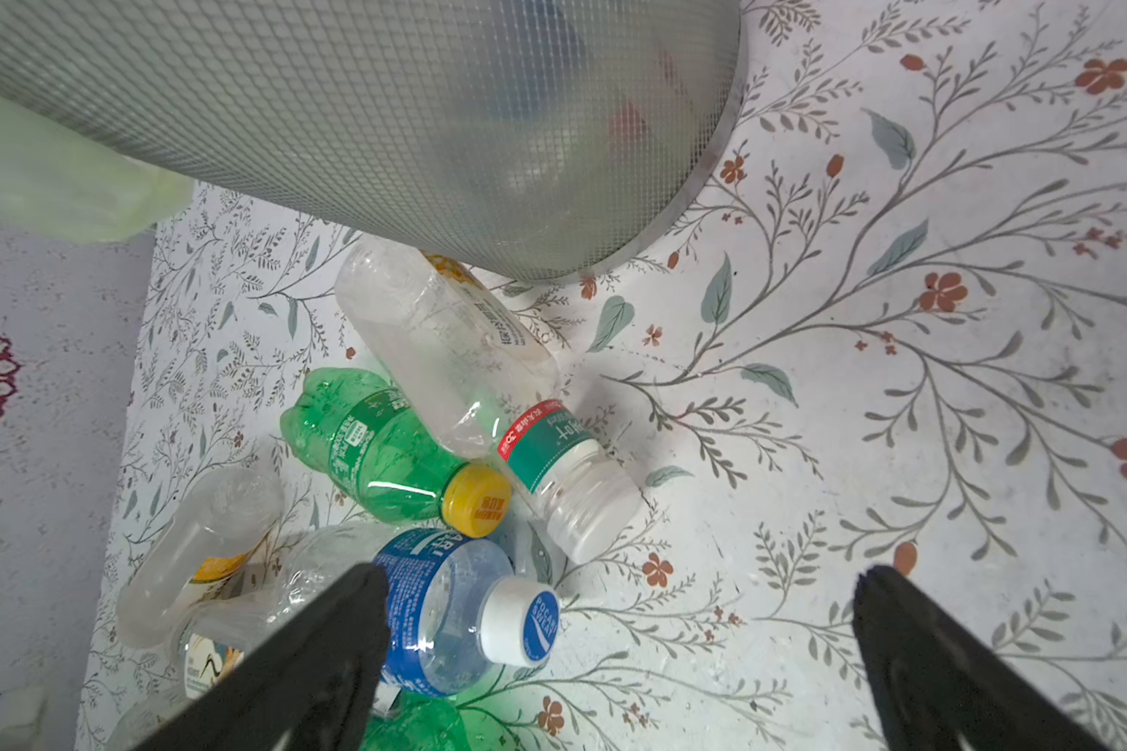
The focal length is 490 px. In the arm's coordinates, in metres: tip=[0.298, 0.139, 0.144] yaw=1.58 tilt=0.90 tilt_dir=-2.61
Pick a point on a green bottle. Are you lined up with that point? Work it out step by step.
Green bottle: at (350, 425)
Where the gripper would land, going straight down: (790, 524)
Offset right in the picture: about -0.212 m
Offset up in the picture: about 0.042 m
Picture right, in the arm's axes = (cos(yaw), sin(yaw)) = (cos(1.58), sin(1.58)) = (-0.009, 1.000)
Picture up, in the arm's axes = (-sin(yaw), cos(yaw)) = (-1.000, -0.009)
Move = offset right * picture right + offset up * picture up = -0.212 * (-0.009, 1.000) + 0.042 * (-1.000, -0.009) = (-0.040, -0.212) m
New position = tip + move = (0.298, 0.139) + (-0.040, -0.212) = (0.258, -0.073) m
Distance to move = sqrt((-0.040)^2 + (-0.212)^2) = 0.216 m
Lined up (within 0.02 m)? 0.216 >= 0.02, so no
